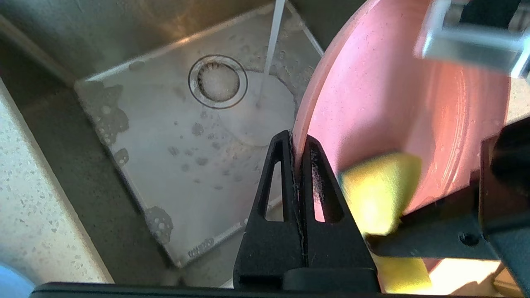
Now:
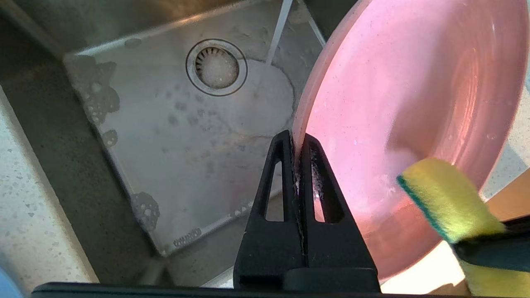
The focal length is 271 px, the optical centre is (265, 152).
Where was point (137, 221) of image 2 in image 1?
[152, 235]
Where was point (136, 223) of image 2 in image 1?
[151, 237]
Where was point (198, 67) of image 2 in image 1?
[200, 82]
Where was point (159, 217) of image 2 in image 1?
[172, 229]
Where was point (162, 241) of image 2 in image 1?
[176, 252]
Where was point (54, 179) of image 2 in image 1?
[72, 196]
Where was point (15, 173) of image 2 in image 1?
[38, 193]
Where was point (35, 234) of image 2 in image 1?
[59, 249]
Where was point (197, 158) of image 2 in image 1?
[205, 169]
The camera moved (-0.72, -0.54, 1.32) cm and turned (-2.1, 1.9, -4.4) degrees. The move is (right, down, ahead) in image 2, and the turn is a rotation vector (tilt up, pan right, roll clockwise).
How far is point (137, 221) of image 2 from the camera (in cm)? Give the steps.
Match in image 1: (152, 235)
Lens distortion: small
With the camera's turn undone = (152, 235) rotated by (2.1, -1.9, 4.4) degrees = (137, 216)
Parallax in y = 216 - 221 = -5 px, too small to triangulate
Depth by eye ≈ 43.2 cm
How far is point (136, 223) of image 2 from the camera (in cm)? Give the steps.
Match in image 1: (151, 237)
Lens distortion: small
With the camera's turn undone = (151, 237) rotated by (2.1, -1.9, 4.4) degrees = (136, 218)
Parallax in y = 218 - 223 = -5 px, too small to triangulate
Depth by eye ≈ 42.9 cm
